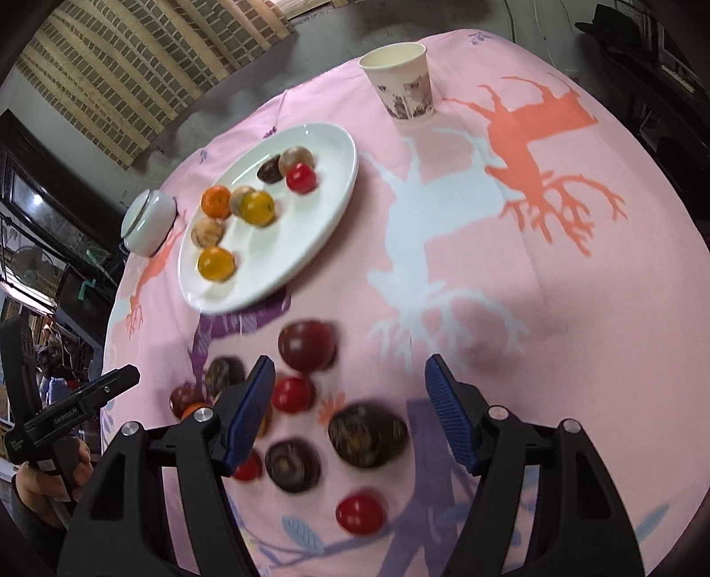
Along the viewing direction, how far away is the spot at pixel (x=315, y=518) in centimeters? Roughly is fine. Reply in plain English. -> It's about 15 centimetres away.
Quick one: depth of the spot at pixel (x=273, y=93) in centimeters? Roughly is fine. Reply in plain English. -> Roughly 79 centimetres from the viewpoint.
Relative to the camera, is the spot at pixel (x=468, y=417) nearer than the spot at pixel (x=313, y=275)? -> yes
